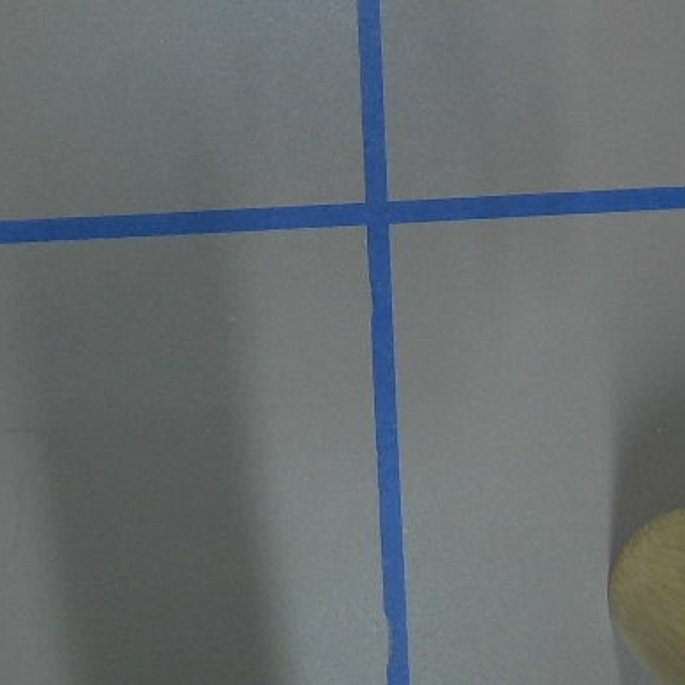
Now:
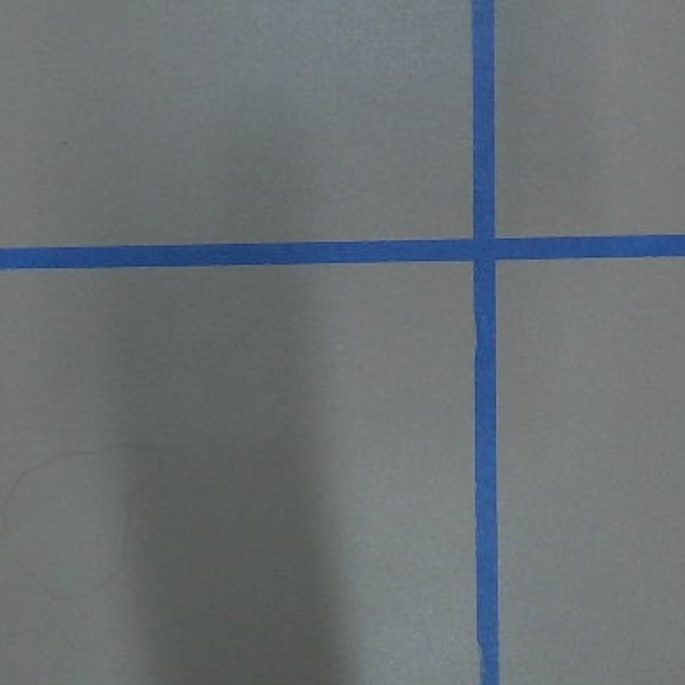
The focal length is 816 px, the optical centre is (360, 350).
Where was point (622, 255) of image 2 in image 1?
[516, 214]
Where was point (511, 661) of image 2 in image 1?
[419, 630]
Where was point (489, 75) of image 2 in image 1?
[376, 33]
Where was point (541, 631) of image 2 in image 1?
[448, 598]
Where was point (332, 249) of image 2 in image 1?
[221, 218]
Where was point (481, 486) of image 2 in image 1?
[382, 455]
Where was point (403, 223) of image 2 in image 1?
[293, 188]
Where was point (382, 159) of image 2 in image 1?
[269, 123]
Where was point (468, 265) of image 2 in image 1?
[361, 230]
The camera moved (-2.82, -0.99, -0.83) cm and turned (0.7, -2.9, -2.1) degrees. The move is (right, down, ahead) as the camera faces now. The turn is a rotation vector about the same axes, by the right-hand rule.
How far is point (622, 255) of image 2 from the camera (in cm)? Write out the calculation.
Same point in image 1: (516, 214)
Lens distortion: small
Corrected for the turn = (516, 214) rotated by (-0.7, 2.9, 2.1) degrees = (564, 229)
Disparity in x = 564 - 622 = -58 px
Pixels from centre = 564 - 360 = 204 px
Depth = (focal length * move right - pixels from centre * move ahead) / disparity = (816 * (-2.82) - 204 * (-0.83)) / (-58) = (-2301.12 - (-169.32)) / (-58) = -2131.8 / (-58) = 36.8 cm
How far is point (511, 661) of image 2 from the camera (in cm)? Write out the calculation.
Same point in image 1: (419, 630)
Lens distortion: small
Corrected for the turn = (419, 630) rotated by (-0.7, 2.9, 2.1) degrees = (450, 645)
Disparity in x = 450 - 511 = -61 px
Pixels from centre = 450 - 360 = 90 px
Depth = (focal length * move right - pixels from centre * move ahead) / disparity = (816 * (-2.82) - 90 * (-0.83)) / (-61) = (-2301.12 - (-74.7)) / (-61) = -2226.42 / (-61) = 36.5 cm
